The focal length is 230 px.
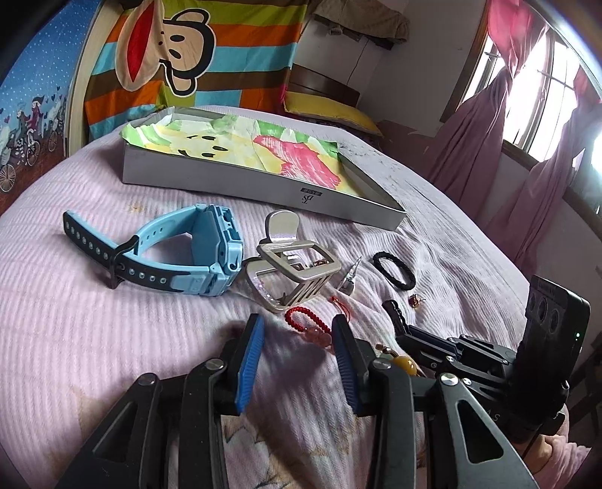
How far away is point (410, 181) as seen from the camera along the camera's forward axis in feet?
1.65

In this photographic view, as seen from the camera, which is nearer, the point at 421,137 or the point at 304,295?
the point at 304,295

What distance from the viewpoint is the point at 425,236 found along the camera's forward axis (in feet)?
1.09

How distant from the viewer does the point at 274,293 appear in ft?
0.46

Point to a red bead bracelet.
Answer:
[301, 324]

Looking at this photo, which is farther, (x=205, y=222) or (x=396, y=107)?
(x=396, y=107)

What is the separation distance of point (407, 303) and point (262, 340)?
0.15 meters

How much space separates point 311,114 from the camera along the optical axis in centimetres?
111.3

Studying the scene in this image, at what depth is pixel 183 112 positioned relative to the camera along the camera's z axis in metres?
0.30

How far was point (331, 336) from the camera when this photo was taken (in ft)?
0.41

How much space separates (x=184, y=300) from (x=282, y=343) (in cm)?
5.6

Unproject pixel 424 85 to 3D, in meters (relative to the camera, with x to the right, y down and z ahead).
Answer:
(0.851, -1.184, 1.029)

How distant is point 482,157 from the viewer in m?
0.75

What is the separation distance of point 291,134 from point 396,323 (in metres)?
0.39

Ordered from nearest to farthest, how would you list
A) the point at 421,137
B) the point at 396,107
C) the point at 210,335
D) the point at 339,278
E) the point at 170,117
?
the point at 210,335 → the point at 339,278 → the point at 170,117 → the point at 421,137 → the point at 396,107

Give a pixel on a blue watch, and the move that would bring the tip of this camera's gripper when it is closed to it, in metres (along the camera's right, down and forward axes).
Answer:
(188, 256), offset (-0.068, -0.039, 0.004)

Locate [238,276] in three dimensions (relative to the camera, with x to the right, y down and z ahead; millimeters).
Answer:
(-37, 9, 141)

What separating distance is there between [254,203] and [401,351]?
18.0cm

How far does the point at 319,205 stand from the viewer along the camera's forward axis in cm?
24.0
